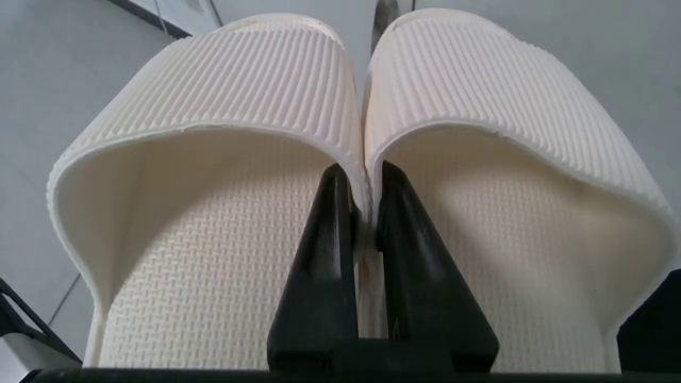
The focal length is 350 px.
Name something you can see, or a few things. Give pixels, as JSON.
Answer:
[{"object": "white slippers", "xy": [362, 202]}]

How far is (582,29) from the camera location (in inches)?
12.34
